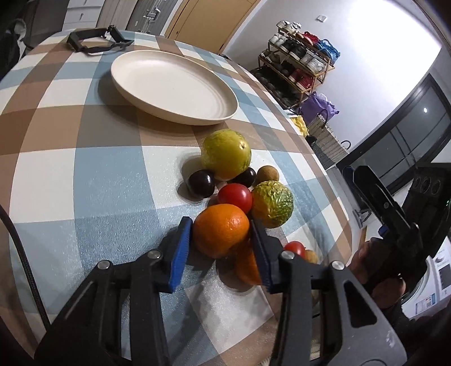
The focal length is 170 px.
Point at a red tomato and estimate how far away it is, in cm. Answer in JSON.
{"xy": [234, 197], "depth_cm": 16.4}
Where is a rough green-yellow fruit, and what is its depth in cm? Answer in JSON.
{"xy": [272, 204], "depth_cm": 16.2}
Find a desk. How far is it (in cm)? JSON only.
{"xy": [84, 174], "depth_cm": 12.1}
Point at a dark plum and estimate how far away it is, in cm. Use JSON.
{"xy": [201, 184], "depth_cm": 16.2}
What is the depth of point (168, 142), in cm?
19.6
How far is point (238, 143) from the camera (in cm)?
16.3
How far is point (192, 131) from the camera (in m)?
0.229
